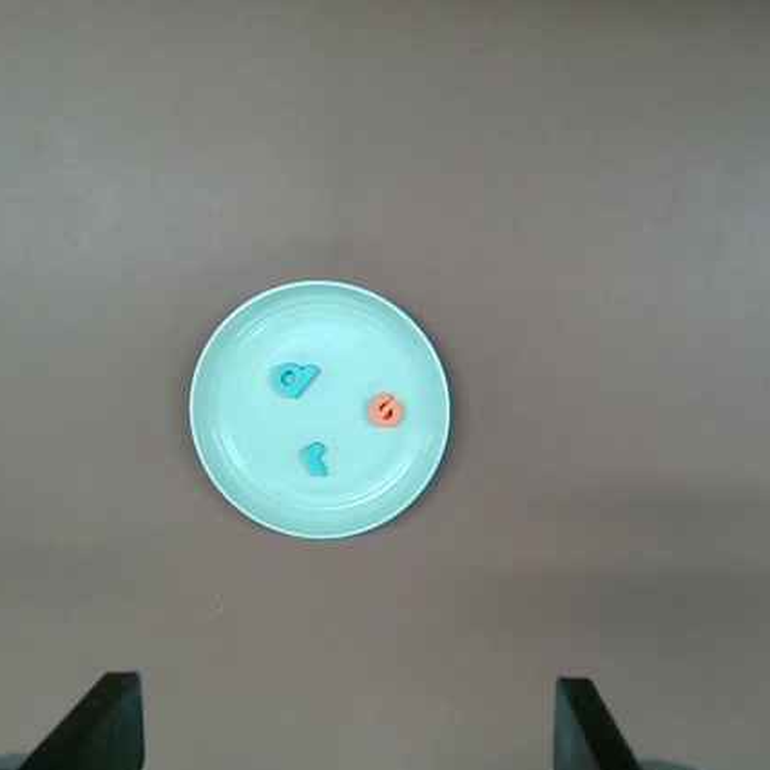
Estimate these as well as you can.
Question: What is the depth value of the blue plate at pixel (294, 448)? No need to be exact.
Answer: ~56 centimetres

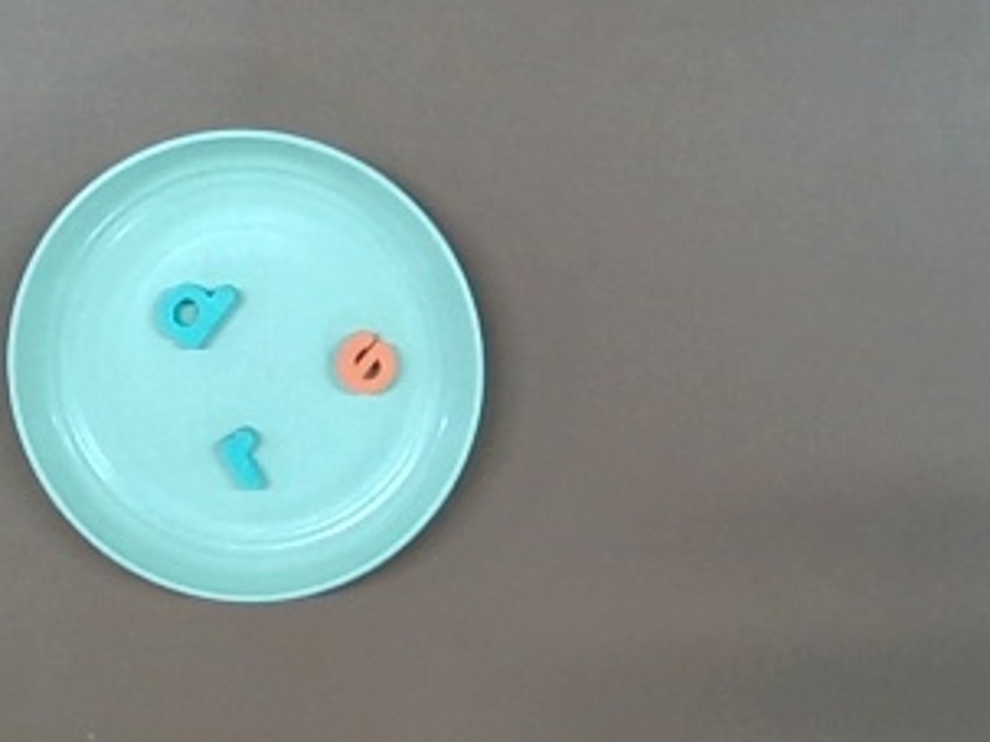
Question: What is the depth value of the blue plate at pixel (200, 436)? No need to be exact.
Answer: ~55 centimetres

